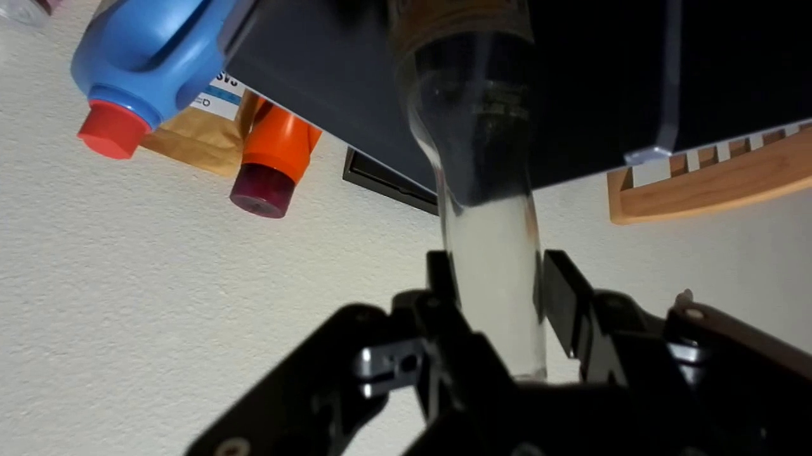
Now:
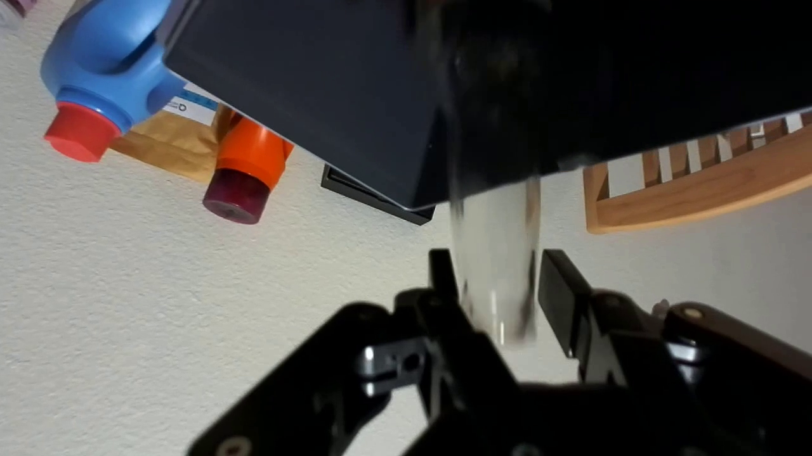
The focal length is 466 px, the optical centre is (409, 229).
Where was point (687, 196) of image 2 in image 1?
[715, 185]
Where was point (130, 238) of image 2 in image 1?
[158, 233]
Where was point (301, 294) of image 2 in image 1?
[324, 286]
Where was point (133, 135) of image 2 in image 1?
[160, 131]
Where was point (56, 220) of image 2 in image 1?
[87, 215]
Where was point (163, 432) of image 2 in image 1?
[194, 422]
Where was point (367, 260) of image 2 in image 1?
[389, 252]
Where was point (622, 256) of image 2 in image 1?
[645, 246]
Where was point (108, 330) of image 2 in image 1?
[139, 323]
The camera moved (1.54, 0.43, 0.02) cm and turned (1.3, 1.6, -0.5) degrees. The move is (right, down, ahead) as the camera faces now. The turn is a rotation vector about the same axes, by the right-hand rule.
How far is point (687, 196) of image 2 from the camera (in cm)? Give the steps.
Match in image 1: (715, 185)
Lens distortion: small
Without the rotation = (715, 185) rotated by (-1.3, -1.6, 0.5) degrees = (696, 199)
Parallax in x = 696 - 687 = 9 px, too small to triangulate
Depth ~ 69.6 cm
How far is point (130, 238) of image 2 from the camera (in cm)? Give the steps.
Match in image 1: (158, 233)
Lens distortion: small
Without the rotation = (158, 233) rotated by (-1.3, -1.6, 0.5) degrees = (141, 241)
Parallax in x = 141 - 130 = 11 px
Pixels from centre = 141 - 409 = -268 px
Depth = (focal length * move right - pixels from centre * move ahead) / parallax = (466 * 1.54 - (-268) * 0.02) / 11 = (717.64 - (-5.36)) / 11 = 723 / 11 = 65.7 cm
